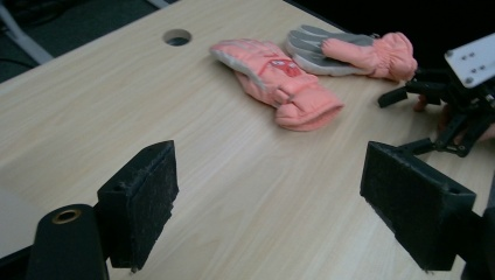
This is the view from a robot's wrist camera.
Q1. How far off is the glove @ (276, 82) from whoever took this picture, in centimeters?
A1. Roughly 34.2 centimeters.

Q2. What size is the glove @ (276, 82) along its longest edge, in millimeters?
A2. Roughly 178 millimeters.

